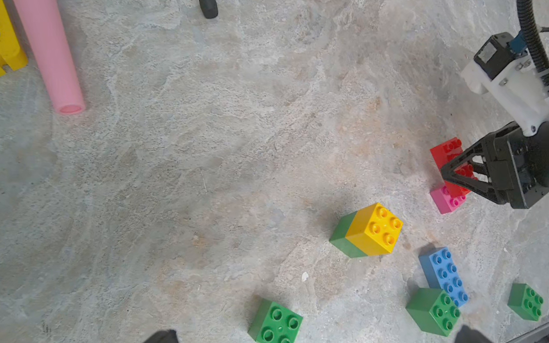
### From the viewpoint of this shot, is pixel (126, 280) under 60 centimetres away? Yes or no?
yes

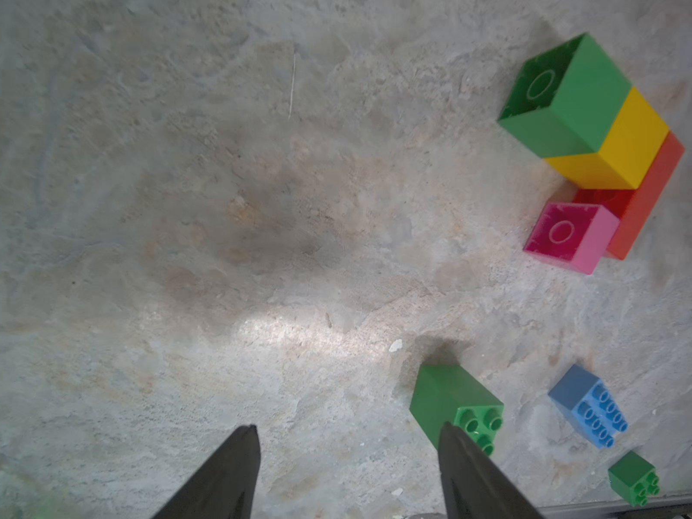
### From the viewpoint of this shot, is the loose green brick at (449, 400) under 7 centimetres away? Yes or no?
no

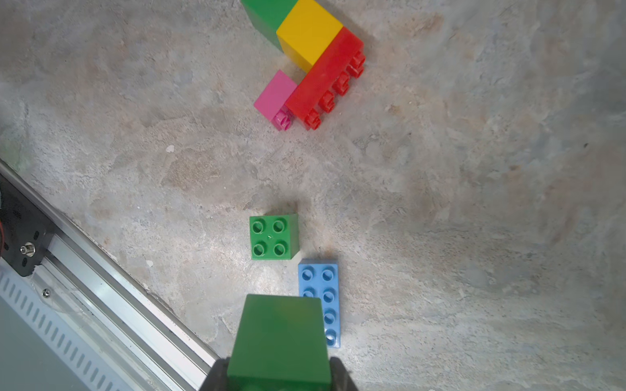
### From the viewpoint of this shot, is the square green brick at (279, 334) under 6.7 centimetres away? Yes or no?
no

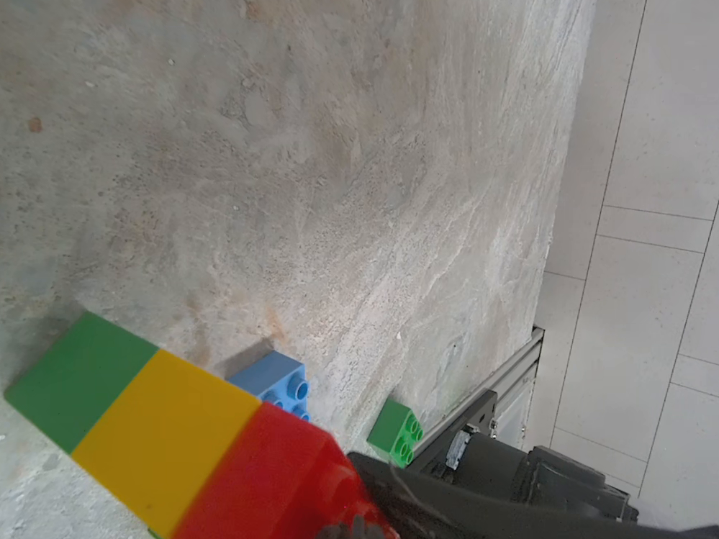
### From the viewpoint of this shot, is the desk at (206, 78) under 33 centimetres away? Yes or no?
yes

